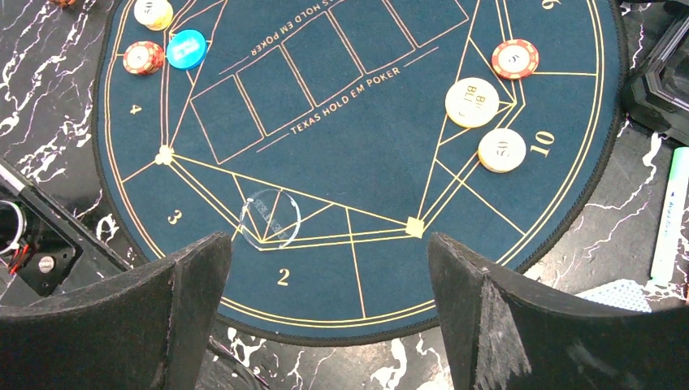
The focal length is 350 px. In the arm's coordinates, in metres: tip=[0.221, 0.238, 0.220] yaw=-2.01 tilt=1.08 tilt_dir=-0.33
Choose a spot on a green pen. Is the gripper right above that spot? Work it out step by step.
Green pen: at (664, 257)
Spot straight below the gripper: (377, 255)
Gap right in the image ≈ 0.245 m
Gap up in the image ≈ -0.008 m
Image right, in the arm's axes = (cos(yaw), sin(yaw)) = (cos(-2.01), sin(-2.01)) = (-0.425, -0.905)
Image up, in the arm's axes = (-sin(yaw), cos(yaw)) = (0.905, -0.425)
Move = gap right × image right + gap up × image up = 0.245 × (-0.425, -0.905) + (-0.008) × (0.905, -0.425) = (-0.111, -0.218) m
Goal = tip + move = (0.221, 0.238) + (-0.111, -0.218) = (0.110, 0.020) m
Length of the move = √((-0.111)² + (-0.218)²) = 0.245 m
Lined up (within 0.02 m)? 0.245 ≥ 0.02, so no
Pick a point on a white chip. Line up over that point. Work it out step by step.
White chip: at (472, 99)
Spot straight below the gripper: (377, 255)
Gap right in the image ≈ 0.098 m
Gap up in the image ≈ 0.148 m
Image right, in the arm's axes = (cos(yaw), sin(yaw)) = (cos(-2.01), sin(-2.01)) = (-0.425, -0.905)
Image up, in the arm's axes = (-sin(yaw), cos(yaw)) = (0.905, -0.425)
Move = gap right × image right + gap up × image up = 0.098 × (-0.425, -0.905) + 0.148 × (0.905, -0.425) = (0.092, -0.152) m
Goal = tip + move = (0.221, 0.238) + (0.092, -0.152) = (0.313, 0.086) m
Length of the move = √(0.092² + (-0.152)²) = 0.178 m
Lined up to begin with (within 0.02 m)? 0.178 ≥ 0.02, so no
